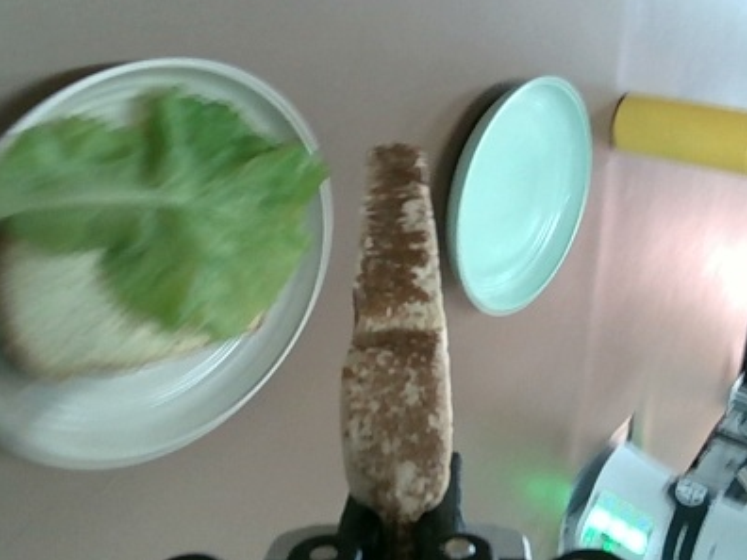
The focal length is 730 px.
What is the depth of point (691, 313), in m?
1.198
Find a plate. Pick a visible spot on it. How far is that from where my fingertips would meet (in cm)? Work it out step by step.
Where the fingertips would meet: at (411, 495), depth ≈ 16.4 cm
Plate: at (519, 187), depth ≈ 64.2 cm
Forward = object depth - fingertip depth = 64.2 - 16.4 = 47.8 cm
Right of the fingertips ≈ 6.5 cm
Down from the fingertips ≈ -9.0 cm
Straight-line distance = sqrt(forward^2 + right^2 + down^2) = sqrt(47.8^2 + 6.5^2 + (-9.0)^2) = 49.1 cm
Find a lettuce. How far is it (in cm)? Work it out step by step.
Location: (193, 202)
Edges: (39, 124), (291, 273)
Size in pixels = sqrt((291 - 39)^2 + (273 - 124)^2) = 293 px
Actual size ≈ 14.5 cm
Distance = focal length * actual size / size in pixels = 730 * 14.5 / 293 = 36.1 cm
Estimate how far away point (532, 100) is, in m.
0.608
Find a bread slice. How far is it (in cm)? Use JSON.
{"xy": [63, 325], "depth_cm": 32.5}
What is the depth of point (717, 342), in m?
1.390
